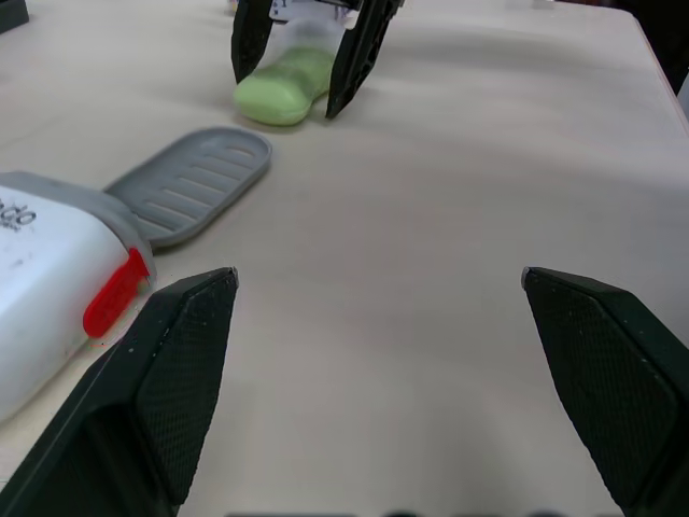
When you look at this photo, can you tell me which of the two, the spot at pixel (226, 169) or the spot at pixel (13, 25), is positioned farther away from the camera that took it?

spot at pixel (13, 25)

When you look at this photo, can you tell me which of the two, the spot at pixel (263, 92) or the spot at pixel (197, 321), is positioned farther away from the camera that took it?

spot at pixel (263, 92)

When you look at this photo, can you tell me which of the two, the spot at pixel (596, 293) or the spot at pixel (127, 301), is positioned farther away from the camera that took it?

spot at pixel (127, 301)

